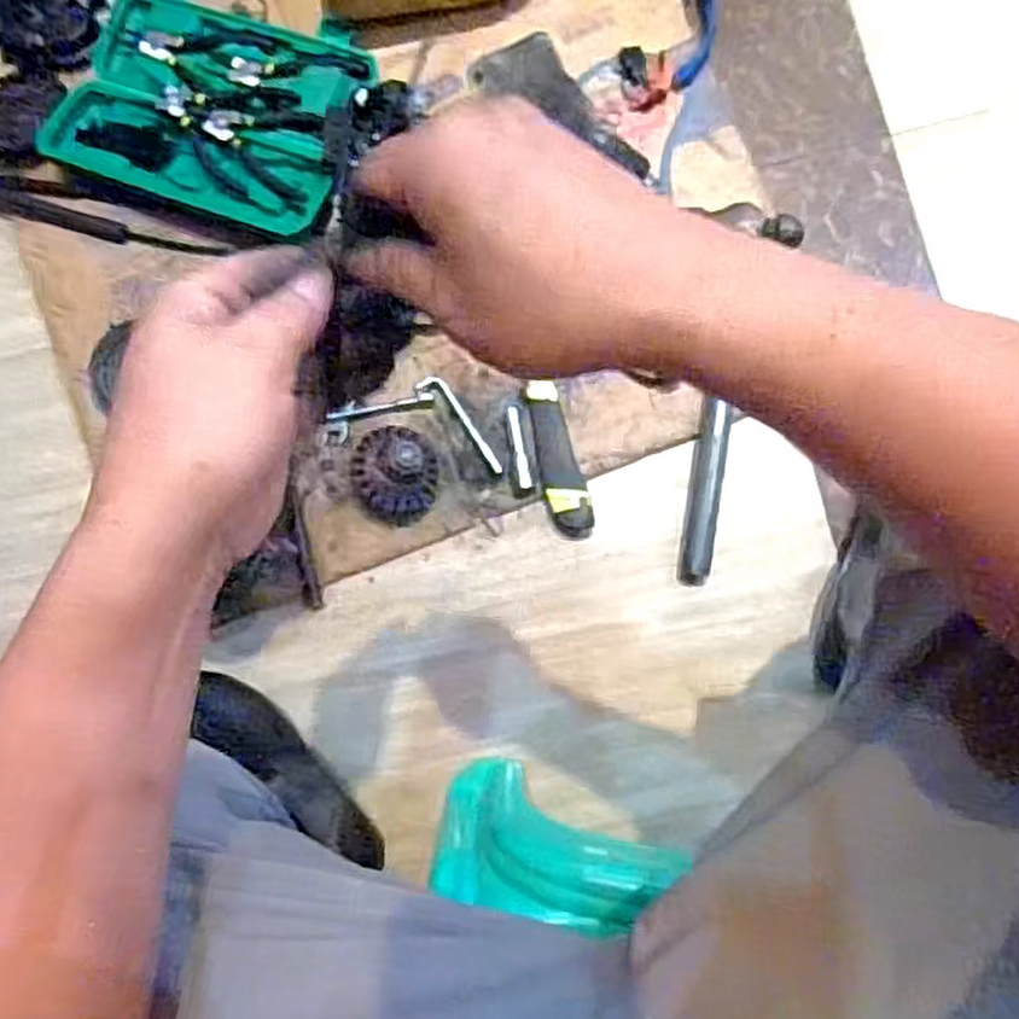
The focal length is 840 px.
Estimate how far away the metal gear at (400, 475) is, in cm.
75.5
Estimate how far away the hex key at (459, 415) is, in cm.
77.9
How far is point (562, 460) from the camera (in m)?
0.749
